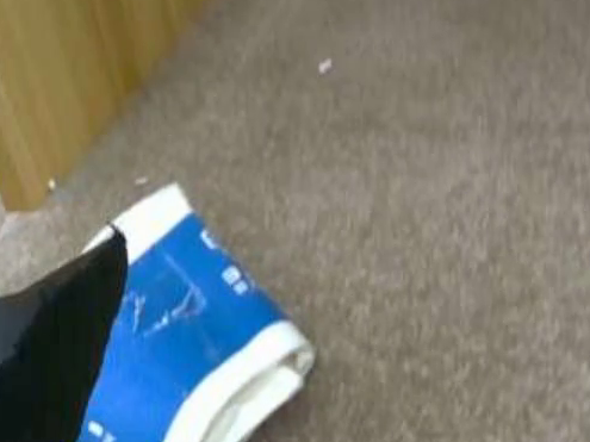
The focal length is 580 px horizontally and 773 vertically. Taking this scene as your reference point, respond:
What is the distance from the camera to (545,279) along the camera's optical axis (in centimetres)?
25.1

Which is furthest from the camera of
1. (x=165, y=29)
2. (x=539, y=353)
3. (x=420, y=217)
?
(x=165, y=29)

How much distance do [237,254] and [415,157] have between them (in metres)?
0.110

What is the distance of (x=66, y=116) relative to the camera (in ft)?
1.353

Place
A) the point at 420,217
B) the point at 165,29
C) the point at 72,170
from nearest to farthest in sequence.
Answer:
the point at 420,217 < the point at 72,170 < the point at 165,29

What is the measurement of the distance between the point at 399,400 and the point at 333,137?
0.168 meters

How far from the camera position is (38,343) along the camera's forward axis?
9.0 centimetres

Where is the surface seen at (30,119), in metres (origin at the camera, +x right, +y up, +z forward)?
(-0.172, 0.049, 0.384)

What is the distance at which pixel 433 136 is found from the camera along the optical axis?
13.55 inches

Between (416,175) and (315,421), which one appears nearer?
(315,421)

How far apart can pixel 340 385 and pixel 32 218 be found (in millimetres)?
239

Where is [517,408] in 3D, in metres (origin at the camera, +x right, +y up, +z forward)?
(0.084, -0.053, 0.213)

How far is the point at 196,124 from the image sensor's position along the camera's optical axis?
419mm

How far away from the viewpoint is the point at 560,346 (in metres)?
0.226

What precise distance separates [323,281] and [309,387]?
52mm

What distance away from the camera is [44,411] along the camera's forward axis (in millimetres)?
90

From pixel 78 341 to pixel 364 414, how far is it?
0.488 feet

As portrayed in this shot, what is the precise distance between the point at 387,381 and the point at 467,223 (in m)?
0.085

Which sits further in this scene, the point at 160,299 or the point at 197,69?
the point at 197,69

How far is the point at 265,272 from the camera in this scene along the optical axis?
0.297 metres

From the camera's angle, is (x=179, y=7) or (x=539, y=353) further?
(x=179, y=7)

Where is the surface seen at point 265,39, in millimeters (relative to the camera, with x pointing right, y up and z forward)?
(-25, 113, 492)

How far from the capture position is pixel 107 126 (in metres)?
0.443
